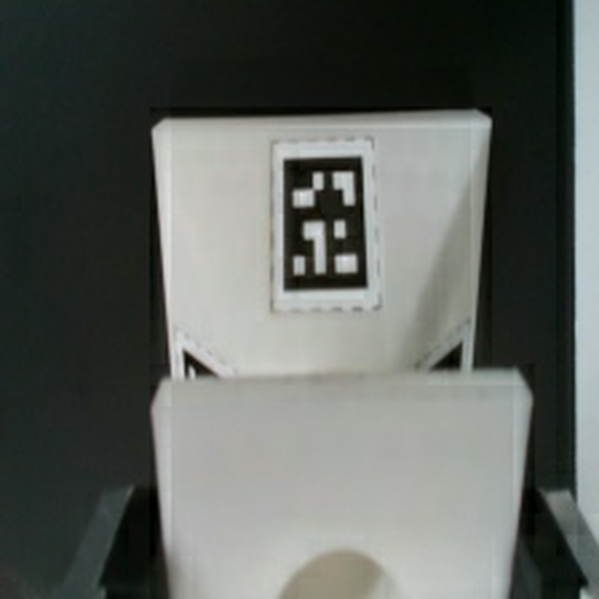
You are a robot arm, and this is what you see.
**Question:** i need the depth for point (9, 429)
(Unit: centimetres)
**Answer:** ~13.4 centimetres.

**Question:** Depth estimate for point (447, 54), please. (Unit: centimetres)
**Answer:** ~11.4 centimetres.

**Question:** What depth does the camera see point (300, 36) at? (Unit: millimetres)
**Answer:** ~113 millimetres.

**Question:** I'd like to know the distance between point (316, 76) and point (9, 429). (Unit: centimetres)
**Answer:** ~11.4 centimetres.

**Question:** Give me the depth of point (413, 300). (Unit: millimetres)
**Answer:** ~104 millimetres.

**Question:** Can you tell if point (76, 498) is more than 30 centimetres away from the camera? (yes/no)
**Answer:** No.

